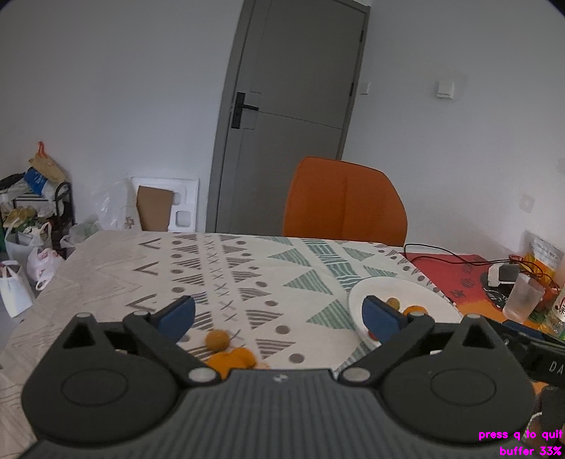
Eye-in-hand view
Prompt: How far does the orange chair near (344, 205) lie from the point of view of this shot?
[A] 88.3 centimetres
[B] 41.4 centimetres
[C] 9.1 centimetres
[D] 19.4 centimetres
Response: A

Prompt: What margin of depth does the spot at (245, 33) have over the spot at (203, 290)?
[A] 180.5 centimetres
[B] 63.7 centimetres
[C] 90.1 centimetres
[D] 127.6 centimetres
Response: C

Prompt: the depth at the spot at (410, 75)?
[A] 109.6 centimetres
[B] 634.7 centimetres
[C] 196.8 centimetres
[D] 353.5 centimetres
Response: A

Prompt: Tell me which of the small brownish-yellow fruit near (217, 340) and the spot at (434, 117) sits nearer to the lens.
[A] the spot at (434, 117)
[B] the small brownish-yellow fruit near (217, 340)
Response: B

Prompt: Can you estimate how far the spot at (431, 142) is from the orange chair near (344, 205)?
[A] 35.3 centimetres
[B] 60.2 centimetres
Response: B

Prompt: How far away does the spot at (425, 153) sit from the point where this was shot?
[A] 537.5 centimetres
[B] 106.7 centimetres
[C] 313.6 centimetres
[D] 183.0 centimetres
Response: B

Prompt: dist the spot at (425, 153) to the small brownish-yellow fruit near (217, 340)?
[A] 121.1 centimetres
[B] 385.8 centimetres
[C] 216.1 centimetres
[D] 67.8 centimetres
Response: A

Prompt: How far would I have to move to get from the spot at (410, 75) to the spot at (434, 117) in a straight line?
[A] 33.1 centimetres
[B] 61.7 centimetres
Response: A

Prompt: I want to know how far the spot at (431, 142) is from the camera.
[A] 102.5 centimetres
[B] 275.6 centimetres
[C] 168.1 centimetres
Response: A

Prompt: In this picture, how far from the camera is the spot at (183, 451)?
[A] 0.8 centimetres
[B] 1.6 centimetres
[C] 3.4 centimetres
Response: C

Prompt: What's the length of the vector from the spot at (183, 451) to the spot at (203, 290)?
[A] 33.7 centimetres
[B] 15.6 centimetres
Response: A

